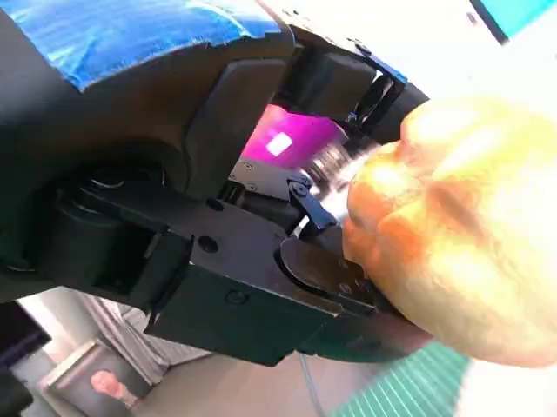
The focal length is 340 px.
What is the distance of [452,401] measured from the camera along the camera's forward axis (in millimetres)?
275

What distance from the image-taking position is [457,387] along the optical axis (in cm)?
28.4
